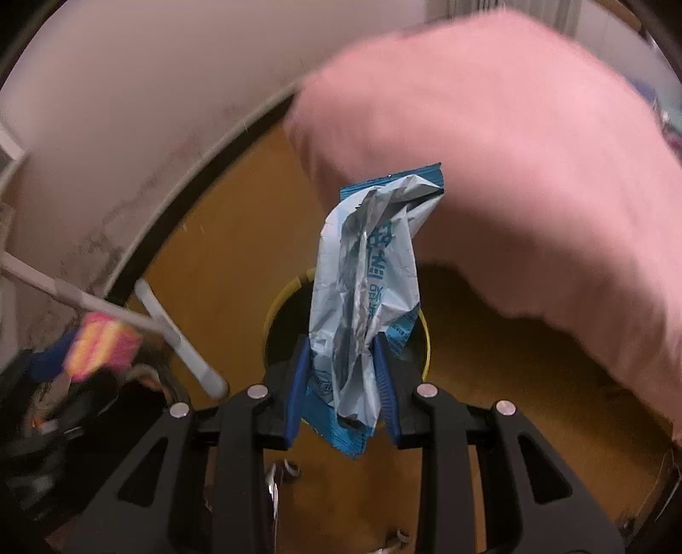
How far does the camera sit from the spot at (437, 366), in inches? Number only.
20.1

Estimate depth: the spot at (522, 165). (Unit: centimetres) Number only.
17.2

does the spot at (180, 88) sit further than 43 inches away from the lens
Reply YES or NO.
NO

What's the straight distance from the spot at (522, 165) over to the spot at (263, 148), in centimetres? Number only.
88.2

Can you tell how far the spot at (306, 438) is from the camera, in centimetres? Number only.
49.8

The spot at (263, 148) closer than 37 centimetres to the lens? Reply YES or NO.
NO

